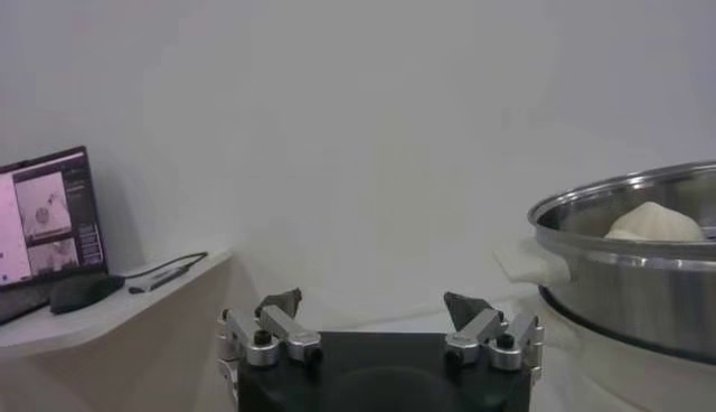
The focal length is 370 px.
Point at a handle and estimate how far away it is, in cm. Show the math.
Location: (530, 265)
Edges: (498, 261), (565, 261)
Size in pixels = 565 - 498 = 67 px
Real size: about 5.3 cm
Depth = focal length * real size / size in pixels = 370 * 5.3 / 67 = 29.3 cm
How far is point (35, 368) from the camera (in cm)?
85.8
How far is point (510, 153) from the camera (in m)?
0.642
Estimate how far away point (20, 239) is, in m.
0.724
